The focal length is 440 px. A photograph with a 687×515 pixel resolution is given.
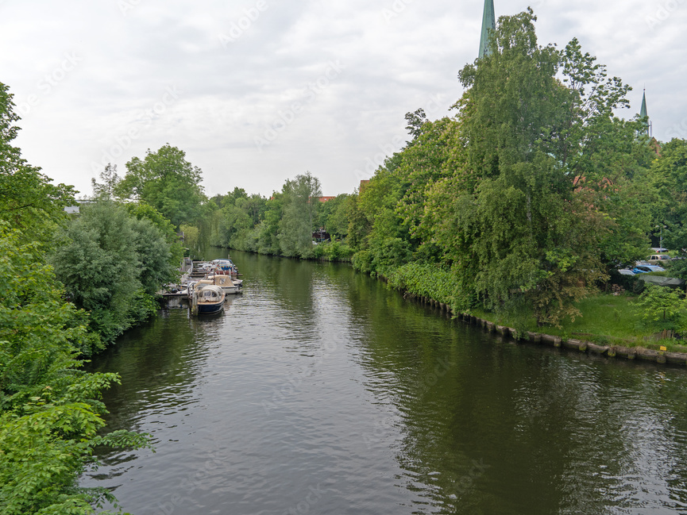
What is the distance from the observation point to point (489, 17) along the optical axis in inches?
2458

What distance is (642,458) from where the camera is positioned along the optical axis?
15.0 m

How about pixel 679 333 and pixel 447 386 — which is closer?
pixel 447 386

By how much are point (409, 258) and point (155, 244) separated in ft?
100

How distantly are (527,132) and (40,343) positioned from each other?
28.2 m

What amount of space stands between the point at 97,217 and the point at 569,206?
30.9 meters

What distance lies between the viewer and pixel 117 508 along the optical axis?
12.1 m

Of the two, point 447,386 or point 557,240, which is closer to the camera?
point 447,386

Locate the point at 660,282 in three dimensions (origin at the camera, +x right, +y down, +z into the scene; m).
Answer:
(23.66, 1.90, 32.45)

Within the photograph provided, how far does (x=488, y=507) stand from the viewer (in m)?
12.5

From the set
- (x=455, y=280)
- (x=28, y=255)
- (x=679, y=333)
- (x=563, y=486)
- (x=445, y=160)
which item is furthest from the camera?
(x=445, y=160)

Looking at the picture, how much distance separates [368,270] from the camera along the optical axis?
228 ft

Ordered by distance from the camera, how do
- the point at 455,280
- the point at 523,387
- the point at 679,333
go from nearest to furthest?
the point at 523,387 < the point at 679,333 < the point at 455,280

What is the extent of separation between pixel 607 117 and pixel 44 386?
32.1 metres

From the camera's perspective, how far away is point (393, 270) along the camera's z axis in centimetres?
5425

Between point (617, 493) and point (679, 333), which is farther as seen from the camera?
point (679, 333)

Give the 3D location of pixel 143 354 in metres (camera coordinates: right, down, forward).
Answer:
(-12.23, 5.92, 26.71)

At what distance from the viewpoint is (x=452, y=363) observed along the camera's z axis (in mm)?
25096

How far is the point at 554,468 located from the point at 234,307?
3226 centimetres

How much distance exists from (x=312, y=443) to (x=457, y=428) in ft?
18.9

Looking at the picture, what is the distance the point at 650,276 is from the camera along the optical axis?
3461 cm

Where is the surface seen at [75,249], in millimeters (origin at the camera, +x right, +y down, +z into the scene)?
(-15449, -454, 25181)

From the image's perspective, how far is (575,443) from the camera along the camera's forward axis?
15976 millimetres
